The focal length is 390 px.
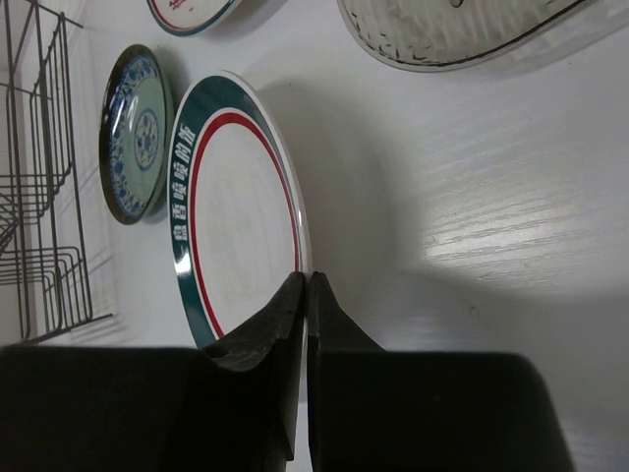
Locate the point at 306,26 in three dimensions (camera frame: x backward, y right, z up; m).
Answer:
(-0.201, -0.009, 0.108)

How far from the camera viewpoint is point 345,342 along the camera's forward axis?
3.23 inches

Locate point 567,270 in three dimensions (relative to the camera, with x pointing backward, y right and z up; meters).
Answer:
(-0.120, 0.077, -0.012)

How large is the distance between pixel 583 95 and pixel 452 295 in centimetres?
7.8

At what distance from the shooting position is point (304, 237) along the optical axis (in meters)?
0.147

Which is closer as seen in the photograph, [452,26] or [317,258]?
[452,26]

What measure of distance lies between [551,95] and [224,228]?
18.3 centimetres

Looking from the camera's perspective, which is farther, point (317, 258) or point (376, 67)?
point (317, 258)

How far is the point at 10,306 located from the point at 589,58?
0.872 m

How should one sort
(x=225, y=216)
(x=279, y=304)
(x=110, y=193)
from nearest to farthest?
(x=279, y=304)
(x=225, y=216)
(x=110, y=193)

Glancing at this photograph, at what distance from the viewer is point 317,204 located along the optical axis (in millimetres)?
196

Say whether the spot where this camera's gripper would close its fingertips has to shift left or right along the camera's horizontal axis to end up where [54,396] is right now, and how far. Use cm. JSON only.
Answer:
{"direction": "left", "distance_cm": 1.6}

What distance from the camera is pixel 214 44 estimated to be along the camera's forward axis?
10.35 inches

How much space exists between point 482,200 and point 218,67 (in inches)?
7.96

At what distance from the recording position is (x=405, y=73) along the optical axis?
6.31 inches

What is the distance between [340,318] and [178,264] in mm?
200

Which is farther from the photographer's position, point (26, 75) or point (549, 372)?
point (26, 75)

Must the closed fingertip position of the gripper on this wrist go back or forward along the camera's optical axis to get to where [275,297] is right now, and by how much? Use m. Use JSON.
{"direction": "back", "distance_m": 0.034}

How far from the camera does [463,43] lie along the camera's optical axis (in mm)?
141

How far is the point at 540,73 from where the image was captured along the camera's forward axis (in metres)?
0.125

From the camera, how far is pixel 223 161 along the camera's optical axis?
0.227 m

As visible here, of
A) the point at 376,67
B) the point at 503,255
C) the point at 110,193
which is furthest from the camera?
the point at 110,193

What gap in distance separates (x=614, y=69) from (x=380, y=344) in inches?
5.05

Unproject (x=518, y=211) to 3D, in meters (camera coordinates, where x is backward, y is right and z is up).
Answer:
(-0.130, 0.066, 0.007)

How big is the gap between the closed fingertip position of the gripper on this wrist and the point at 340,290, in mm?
41

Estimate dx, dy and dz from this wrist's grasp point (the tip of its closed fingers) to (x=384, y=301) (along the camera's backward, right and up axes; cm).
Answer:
(-1.9, 3.3, -1.1)

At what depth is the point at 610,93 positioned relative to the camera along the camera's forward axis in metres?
0.112
